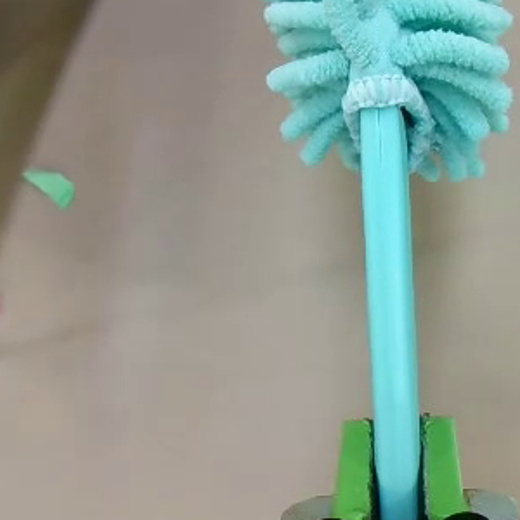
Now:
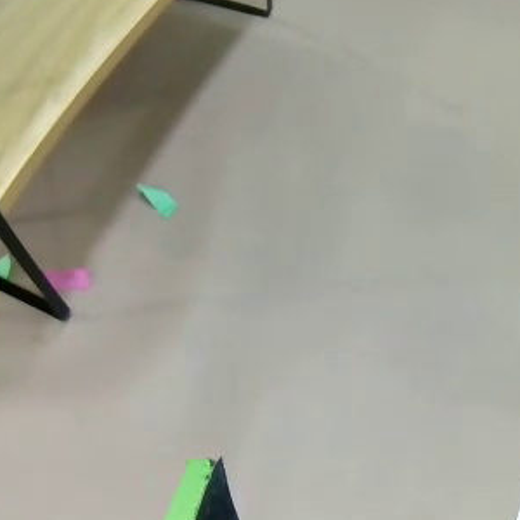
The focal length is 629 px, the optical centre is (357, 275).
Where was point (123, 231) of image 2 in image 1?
[23, 235]
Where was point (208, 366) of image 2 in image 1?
[141, 401]
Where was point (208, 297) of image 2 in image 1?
[128, 311]
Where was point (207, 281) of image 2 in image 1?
[124, 291]
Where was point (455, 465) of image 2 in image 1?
hidden
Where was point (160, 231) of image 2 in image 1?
[62, 229]
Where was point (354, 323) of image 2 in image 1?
[308, 327]
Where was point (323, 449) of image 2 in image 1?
[284, 491]
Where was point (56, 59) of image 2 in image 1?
out of view
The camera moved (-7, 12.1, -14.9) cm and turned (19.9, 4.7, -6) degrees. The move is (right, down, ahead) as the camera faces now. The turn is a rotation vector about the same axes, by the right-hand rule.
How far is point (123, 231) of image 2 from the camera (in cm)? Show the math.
In image 1: (23, 235)
Lens distortion: too large to triangulate
Estimated depth ≈ 52.6 cm
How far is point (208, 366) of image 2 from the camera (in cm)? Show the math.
In image 1: (141, 401)
Lens distortion: too large to triangulate
Estimated depth ≈ 47.9 cm
